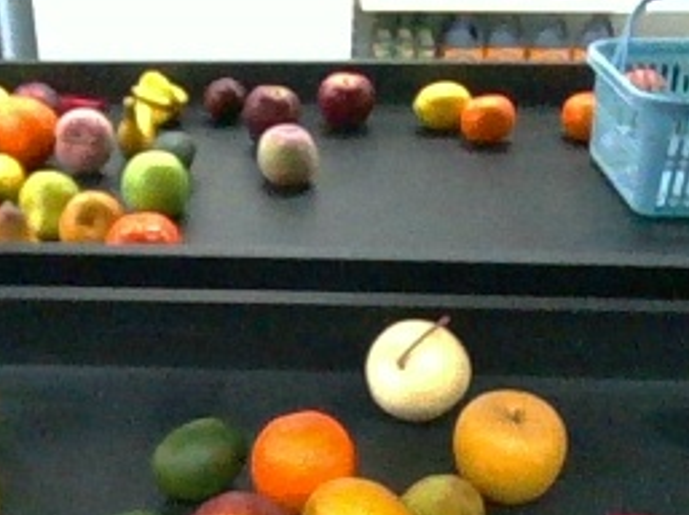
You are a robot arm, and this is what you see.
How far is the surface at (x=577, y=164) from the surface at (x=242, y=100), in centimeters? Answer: approx 55.6 cm
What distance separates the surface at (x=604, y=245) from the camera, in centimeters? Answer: Approximately 133.3 cm.
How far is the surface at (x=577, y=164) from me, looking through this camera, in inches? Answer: Maybe 62.5 in.
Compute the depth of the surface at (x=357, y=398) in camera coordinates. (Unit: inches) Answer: Close to 37.7 in.
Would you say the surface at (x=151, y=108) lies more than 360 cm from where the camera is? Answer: no
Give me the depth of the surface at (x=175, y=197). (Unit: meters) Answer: Close to 1.362 m.
